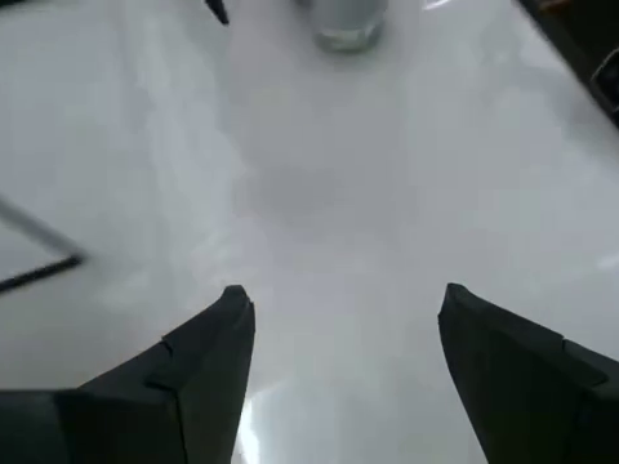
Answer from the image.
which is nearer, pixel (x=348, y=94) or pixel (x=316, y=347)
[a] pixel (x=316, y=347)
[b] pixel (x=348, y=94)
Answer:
a
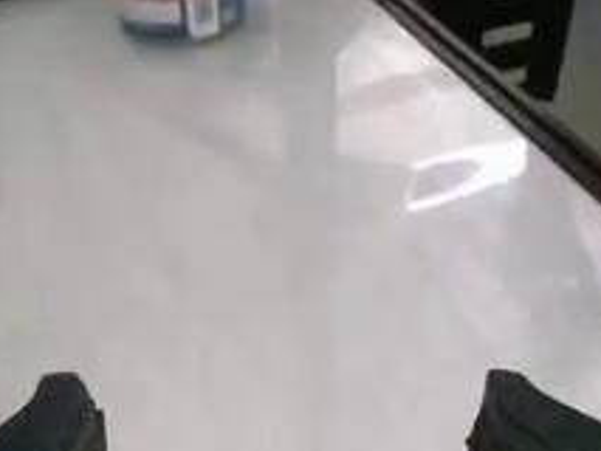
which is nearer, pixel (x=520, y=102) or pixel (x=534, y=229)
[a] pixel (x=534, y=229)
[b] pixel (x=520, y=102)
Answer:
a
